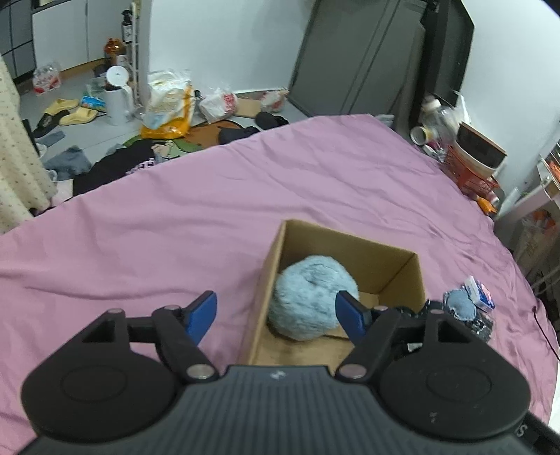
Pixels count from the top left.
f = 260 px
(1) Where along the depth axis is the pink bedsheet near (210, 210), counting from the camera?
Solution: 0.35 metres.
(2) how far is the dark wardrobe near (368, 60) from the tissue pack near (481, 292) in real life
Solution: 1.20 metres.
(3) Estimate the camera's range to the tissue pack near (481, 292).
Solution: 0.32 metres.
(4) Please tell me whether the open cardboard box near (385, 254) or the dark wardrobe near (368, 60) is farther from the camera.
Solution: The dark wardrobe.
